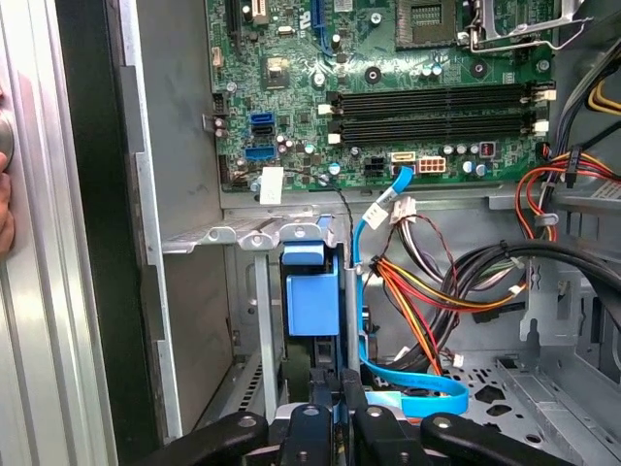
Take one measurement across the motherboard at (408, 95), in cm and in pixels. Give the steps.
Real span ≈ 23.3 cm
Endpoints: (213, 95), (552, 95)
Span in the image = 552 − 213 = 339 px
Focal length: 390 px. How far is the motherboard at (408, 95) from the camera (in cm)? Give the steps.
Depth = focal length × real span ÷ span in the image = 390 × 23.3 ÷ 339 = 26.8 cm
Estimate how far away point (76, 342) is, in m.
0.35
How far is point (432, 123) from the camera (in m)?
0.27
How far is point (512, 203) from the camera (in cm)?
28.5
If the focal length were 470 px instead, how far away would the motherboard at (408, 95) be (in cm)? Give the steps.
Depth = focal length × real span ÷ span in the image = 470 × 23.3 ÷ 339 = 32.3 cm
